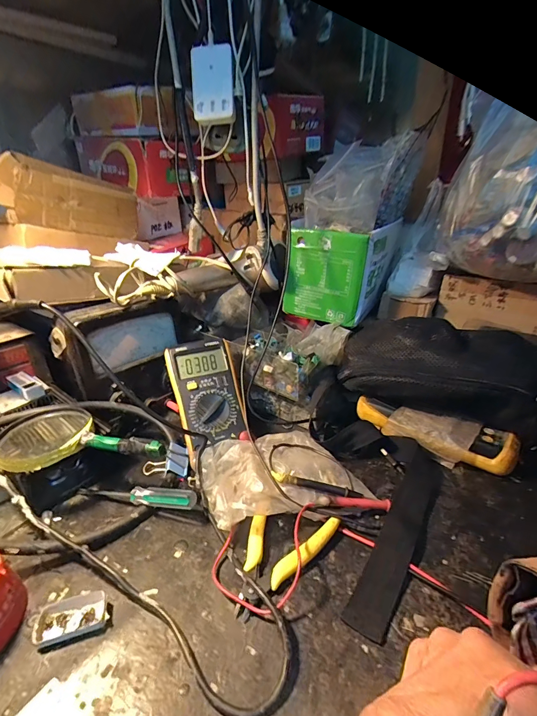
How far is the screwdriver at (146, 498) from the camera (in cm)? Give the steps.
Edge pixels: (80, 493), (198, 501)
Physical size parallel to the image plane ≈ 12.9 cm
Size in pixels = √((198 − 80)² + (501 − 493)²) = 118 px
Focal length ≈ 340 px
Depth = focal length × physical size / size in pixels = 340 × 12.9 / 118 = 37.2 cm
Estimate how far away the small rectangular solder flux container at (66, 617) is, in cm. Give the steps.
Edge pixels: (31, 633), (108, 607)
Physical size parallel to the image plane ≈ 6.5 cm
Size in pixels = √((108 − 31)² + (633 − 607)²) = 81 px
Depth = focal length × physical size / size in pixels = 340 × 6.5 / 81 = 27.3 cm
